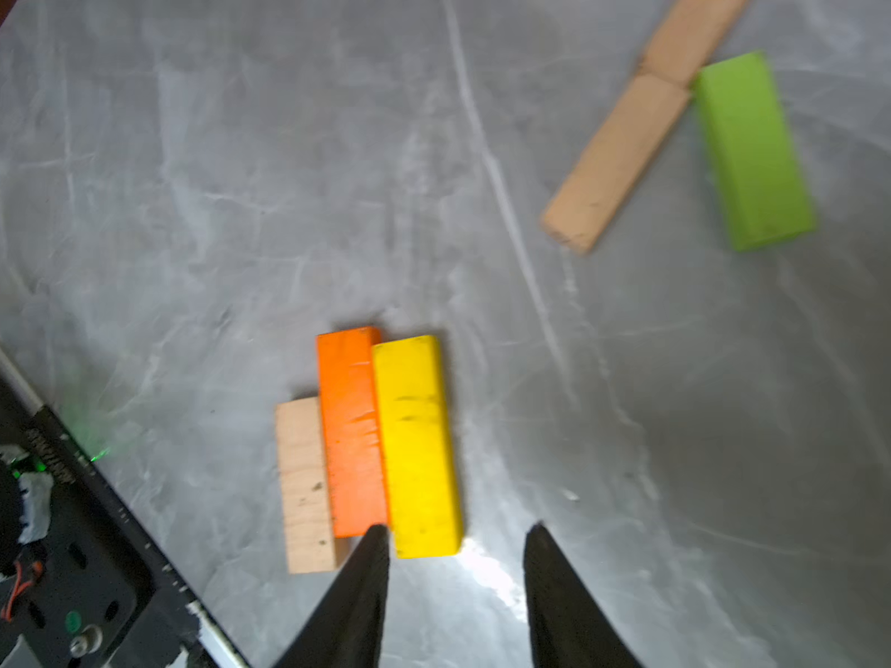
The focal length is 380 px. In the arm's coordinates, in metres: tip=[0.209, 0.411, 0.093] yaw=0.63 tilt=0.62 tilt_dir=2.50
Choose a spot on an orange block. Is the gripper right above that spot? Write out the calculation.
Orange block: pixel (357, 504)
Where the gripper would land: (490, 472)
Error right in the picture ≈ -0.059 m
Error up in the picture ≈ -0.014 m
Picture right, in the arm's axes = (cos(yaw), sin(yaw)) = (cos(0.63), sin(0.63)) = (0.808, 0.589)
Picture up, in the arm's axes = (-sin(yaw), cos(yaw)) = (-0.589, 0.808)
Move = error right × picture right + error up × picture up = -0.059 × (0.808, 0.589) + (-0.014) × (-0.589, 0.808) = (-0.039, -0.046) m
New position = tip + move = (0.209, 0.411) + (-0.039, -0.046) = (0.170, 0.365) m
Length of the move = √((-0.039)² + (-0.046)²) = 0.060 m
Lined up (within 0.02 m)? 0.060 ≥ 0.02, so no
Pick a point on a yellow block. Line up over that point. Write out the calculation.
Yellow block: pixel (409, 377)
Where the gripper would land: (490, 472)
Error right in the picture ≈ -0.036 m
Error up in the picture ≈ 0.041 m
Picture right, in the arm's axes = (cos(yaw), sin(yaw)) = (cos(0.63), sin(0.63)) = (0.808, 0.589)
Picture up, in the arm's axes = (-sin(yaw), cos(yaw)) = (-0.589, 0.808)
Move = error right × picture right + error up × picture up = -0.036 × (0.808, 0.589) + 0.041 × (-0.589, 0.808) = (-0.053, 0.012) m
New position = tip + move = (0.209, 0.411) + (-0.053, 0.012) = (0.156, 0.423) m
Length of the move = √((-0.053)² + 0.012²) = 0.054 m
Lined up before moving (within 0.02 m)? 0.054 ≥ 0.02, so no
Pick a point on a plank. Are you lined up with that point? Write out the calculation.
Plank: pixel (312, 550)
Where the gripper would land: (490, 472)
Error right in the picture ≈ -0.082 m
Error up in the picture ≈ -0.034 m
Picture right, in the arm's axes = (cos(yaw), sin(yaw)) = (cos(0.63), sin(0.63)) = (0.808, 0.589)
Picture up, in the arm's axes = (-sin(yaw), cos(yaw)) = (-0.589, 0.808)
Move = error right × picture right + error up × picture up = -0.082 × (0.808, 0.589) + (-0.034) × (-0.589, 0.808) = (-0.046, -0.076) m
New position = tip + move = (0.209, 0.411) + (-0.046, -0.076) = (0.163, 0.335) m
Length of the move = √((-0.046)² + (-0.076)²) = 0.089 m
Lined up (within 0.02 m)? 0.089 ≥ 0.02, so no
